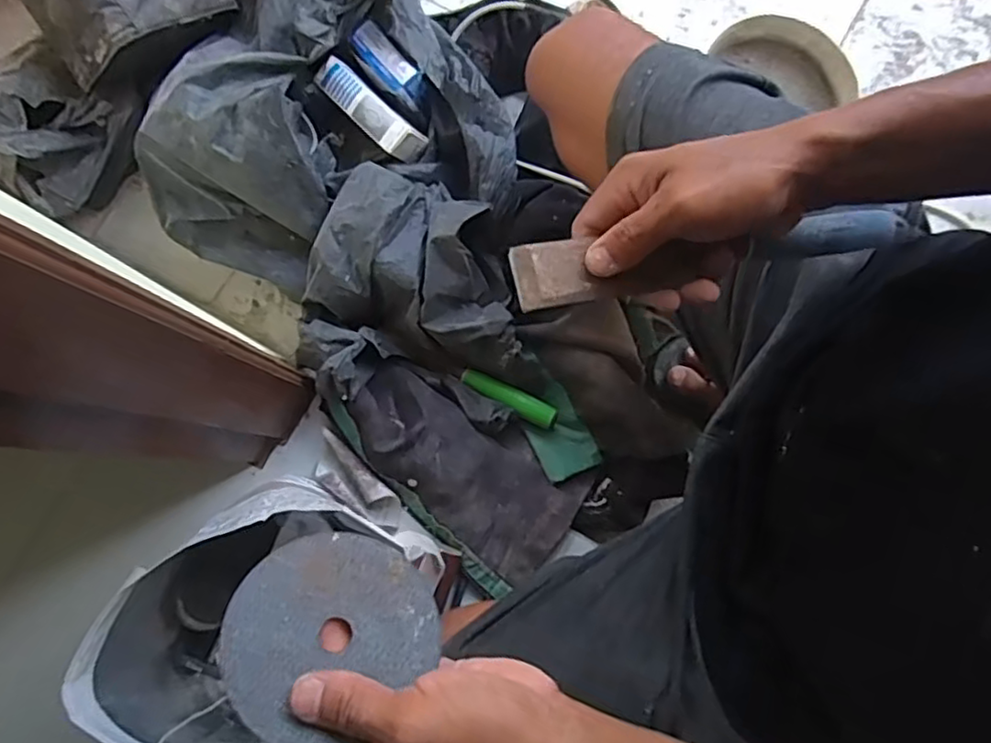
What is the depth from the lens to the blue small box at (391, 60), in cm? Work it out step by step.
Edge pixels: (353, 32), (420, 102)
Physical size across the view ≈ 10.9 cm
Size in the image = √((420 - 353)² + (102 - 32)²) = 97 px
Focal length ≈ 650 px
Depth = focal length · physical size / size in the image = 650 · 10.9 / 97 = 73.0 cm
